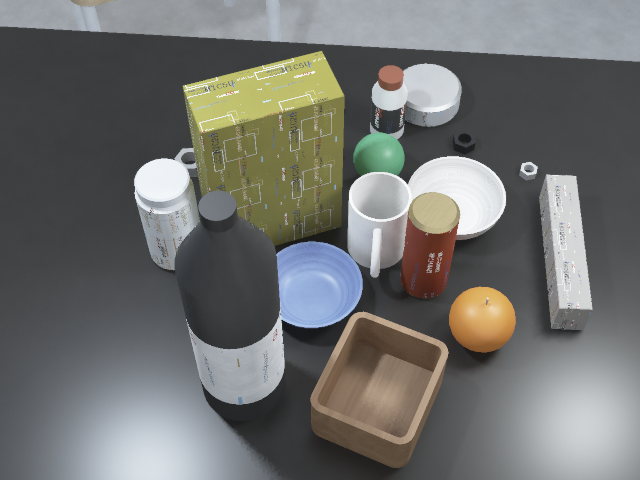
[request] how much further back is the can @ (x=431, y=95) compared to the spot at (x=391, y=384)
Report lengths in m. No need to be exact. Reply in plain English.
[reply] Along the depth axis, the can @ (x=431, y=95) lies beyond the spot at (x=391, y=384) by 0.19m.
[request] Range to the mug @ (x=377, y=233) in m? No need to be exact. Reply in plain English.
[reply] The camera depth at the mug @ (x=377, y=233) is 1.02m.
[request] Given the bottle @ (x=233, y=310) and the spot at (x=80, y=249), return the one farther from the camera. Reply in plain English.
[reply] Out of the bottle @ (x=233, y=310) and the spot at (x=80, y=249), the one further from the camera is the spot at (x=80, y=249).
[request] need distance the spot at (x=391, y=384) to the can @ (x=431, y=95)
Report lengths in m. No need to be exact. Reply in plain English.
[reply] The segment joining the spot at (x=391, y=384) and the can @ (x=431, y=95) has a length of 0.39m.
[request] Is the spot at (x=55, y=15) located more distant from the camera compared to the spot at (x=175, y=241)? Reply YES or NO.
[reply] YES
[request] how far the bottle @ (x=233, y=310) from the mug @ (x=377, y=233)
Report lengths in m. No need to be exact. Reply in plain English.
[reply] The mug @ (x=377, y=233) lies at a distance from the bottle @ (x=233, y=310) of about 0.26m.
[request] Along the viewing direction, how far away is the spot at (x=170, y=250) in m? No need to be exact. Reply in plain English.
[reply] From the look of it, the spot at (x=170, y=250) is 1.05m from the camera.
